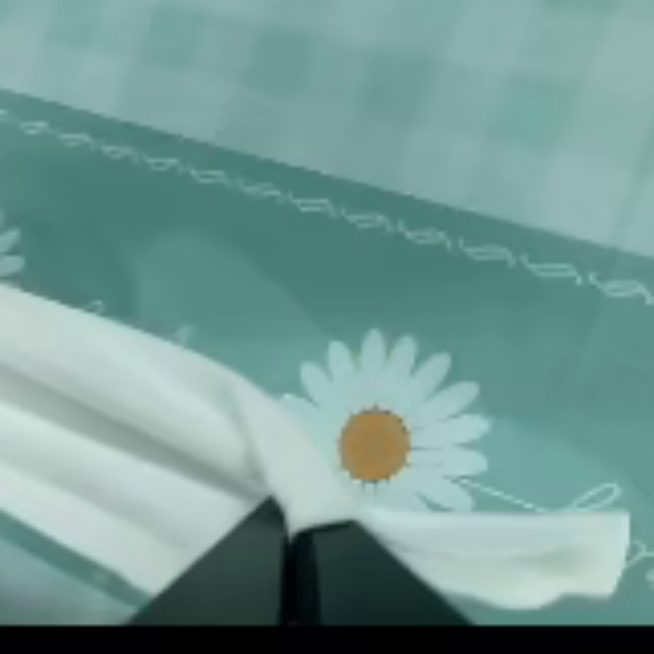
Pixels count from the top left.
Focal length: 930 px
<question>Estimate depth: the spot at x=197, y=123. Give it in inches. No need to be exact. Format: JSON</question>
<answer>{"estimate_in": 22}</answer>
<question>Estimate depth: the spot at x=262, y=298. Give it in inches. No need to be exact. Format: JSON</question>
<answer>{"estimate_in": 21}</answer>
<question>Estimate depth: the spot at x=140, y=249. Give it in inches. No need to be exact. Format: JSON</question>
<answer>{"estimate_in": 22}</answer>
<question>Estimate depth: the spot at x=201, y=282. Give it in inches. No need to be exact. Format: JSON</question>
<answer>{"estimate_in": 21}</answer>
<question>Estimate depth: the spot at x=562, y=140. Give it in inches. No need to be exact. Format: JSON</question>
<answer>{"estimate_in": 19}</answer>
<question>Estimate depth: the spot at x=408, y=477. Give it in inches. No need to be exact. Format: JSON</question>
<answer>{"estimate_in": 19}</answer>
